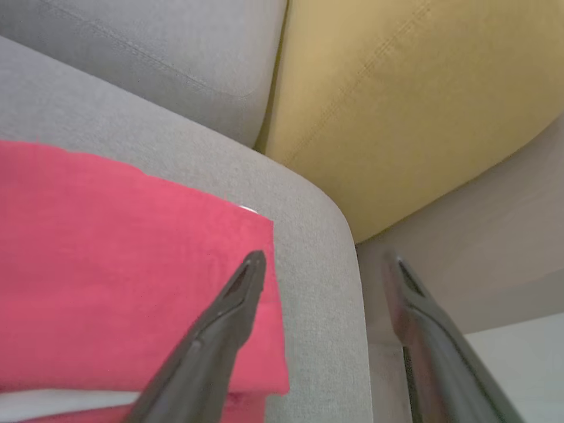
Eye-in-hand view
Where along the depth axis is the spot at pixel <467, 25>, counting from the camera in centimeters? Leave out the unit.

28.7

The spot at pixel <559, 88> is further than the spot at pixel <416, 305> by how much in centimeters? Leave out the unit.

25.8

Work out which of the spot at pixel <264, 80> and the spot at pixel <404, 296> is closer to the camera.

spot at pixel <404, 296>

Straight-line distance, the spot at pixel <467, 25> to the spot at pixel <264, 80> in centimeters? Leave out the unit.

31.7

Give me the range from the camera to the spot at pixel <484, 71>. Give it in centimeters. Leave out the unit.

31.2

Give me the direct distance from the spot at pixel <559, 88> to the spot at pixel <416, 305>. Give it in centimeters. Leave out the unit.

45.0

